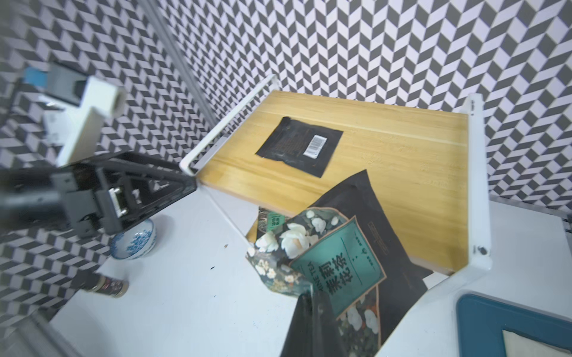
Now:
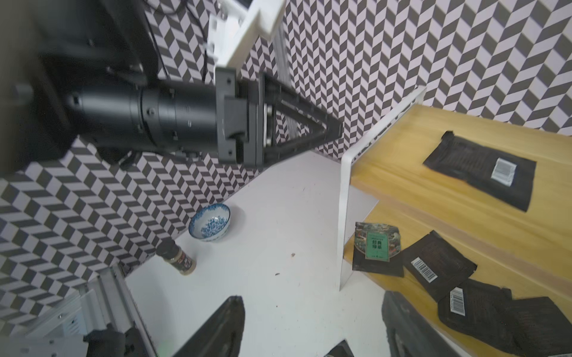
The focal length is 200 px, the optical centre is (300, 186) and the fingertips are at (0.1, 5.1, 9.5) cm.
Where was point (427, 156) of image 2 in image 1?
[261, 145]
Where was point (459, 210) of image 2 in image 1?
[272, 188]
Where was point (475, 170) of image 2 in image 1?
[293, 150]
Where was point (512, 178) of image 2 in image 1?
[319, 151]
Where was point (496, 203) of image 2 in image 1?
[303, 175]
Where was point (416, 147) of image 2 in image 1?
[260, 137]
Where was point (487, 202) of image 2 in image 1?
[297, 176]
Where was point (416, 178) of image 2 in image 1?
[249, 167]
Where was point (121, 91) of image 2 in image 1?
out of view
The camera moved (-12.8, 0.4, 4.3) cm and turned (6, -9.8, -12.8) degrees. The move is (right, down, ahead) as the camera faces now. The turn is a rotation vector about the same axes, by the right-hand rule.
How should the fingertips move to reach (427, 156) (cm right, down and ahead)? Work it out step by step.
Match in image 1: (261, 145)
Lens distortion: small
With the camera's turn undone = (261, 145) rotated by (-6, 9.8, 12.8) degrees = (303, 163)
Parallax in x = 303 - 427 = -124 px
Pixels from centre = 303 - 300 = 3 px
Depth = (focal length * move right - pixels from centre * move ahead) / parallax = (200 * (-12.8) - 3 * 4.3) / (-124) = (-2560 - 12.9) / (-124) = -2572.9 / (-124) = 20.7 cm
Right of the camera: about 13.1 cm
Down from the camera: about -2.9 cm
From the fingertips = (right, down, depth) - fingertips = (13.1, -2.9, 20.7) - (0.1, 5.1, 9.5) = (13.0, -8.0, 11.2) cm
Is that point where the fingertips would close? no
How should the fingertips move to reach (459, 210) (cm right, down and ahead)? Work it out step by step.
Match in image 1: (272, 188)
Lens distortion: small
With the camera's turn undone = (272, 188) rotated by (-6, 9.8, 12.8) degrees = (304, 206)
Parallax in x = 304 - 459 = -155 px
Pixels from centre = 304 - 300 = 4 px
Depth = (focal length * move right - pixels from centre * move ahead) / parallax = (200 * (-12.8) - 4 * 4.3) / (-155) = (-2560 - 17.2) / (-155) = -2577.2 / (-155) = 16.6 cm
Right of the camera: about 13.1 cm
Down from the camera: about 1.8 cm
From the fingertips = (right, down, depth) - fingertips = (13.1, 1.8, 16.6) - (0.1, 5.1, 9.5) = (13.0, -3.3, 7.1) cm
Is that point where the fingertips would close? no
